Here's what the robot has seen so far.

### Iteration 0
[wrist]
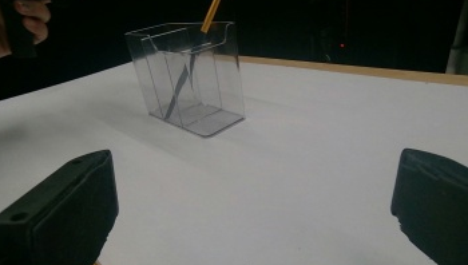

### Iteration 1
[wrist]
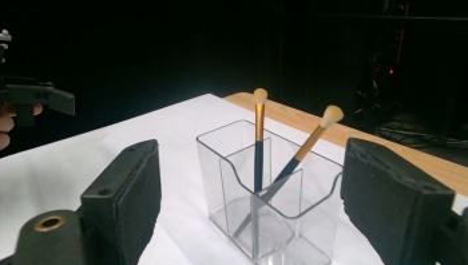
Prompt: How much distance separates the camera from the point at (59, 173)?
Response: ~424 millimeters

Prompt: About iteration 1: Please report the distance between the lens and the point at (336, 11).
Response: ~1570 millimeters

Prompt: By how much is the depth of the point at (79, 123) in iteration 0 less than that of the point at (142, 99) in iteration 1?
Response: 575 millimeters

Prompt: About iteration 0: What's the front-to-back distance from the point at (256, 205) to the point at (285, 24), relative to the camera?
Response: ~1509 millimeters

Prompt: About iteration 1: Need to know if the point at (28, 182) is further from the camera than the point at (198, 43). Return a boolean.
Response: false

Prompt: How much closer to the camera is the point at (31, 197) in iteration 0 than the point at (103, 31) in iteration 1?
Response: 767 millimeters

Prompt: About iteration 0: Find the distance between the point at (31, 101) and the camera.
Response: ~499 millimeters

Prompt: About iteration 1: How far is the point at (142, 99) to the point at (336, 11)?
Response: ~1174 millimeters

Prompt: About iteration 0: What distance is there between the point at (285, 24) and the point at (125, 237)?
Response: ~1714 millimeters

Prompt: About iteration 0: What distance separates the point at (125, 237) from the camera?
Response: ~188 millimeters

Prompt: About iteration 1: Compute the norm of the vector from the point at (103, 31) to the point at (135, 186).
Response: ~883 millimeters

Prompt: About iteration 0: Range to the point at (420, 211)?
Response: ~74 millimeters

